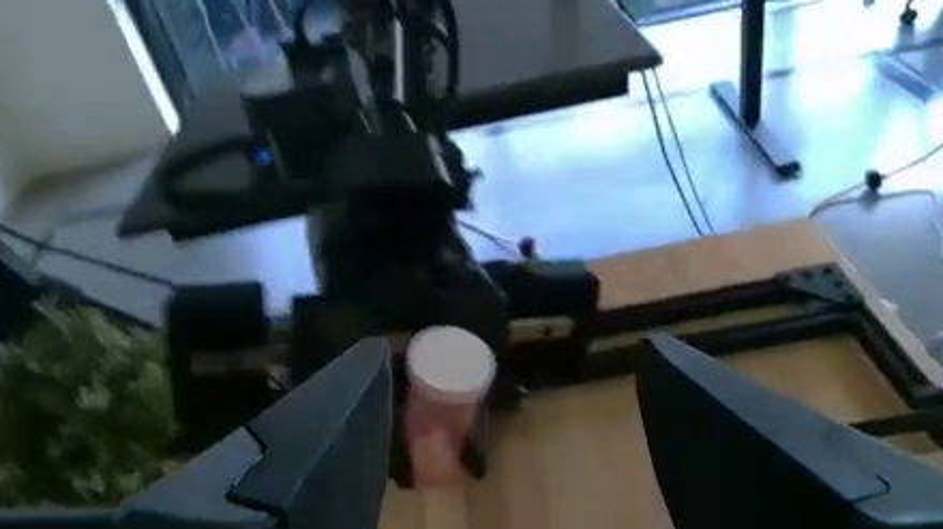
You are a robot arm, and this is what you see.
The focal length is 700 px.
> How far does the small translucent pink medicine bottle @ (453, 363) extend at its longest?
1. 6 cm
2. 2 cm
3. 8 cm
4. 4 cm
1
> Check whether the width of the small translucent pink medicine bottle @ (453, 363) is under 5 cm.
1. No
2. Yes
2
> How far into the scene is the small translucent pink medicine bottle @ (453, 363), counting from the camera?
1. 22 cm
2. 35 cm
1
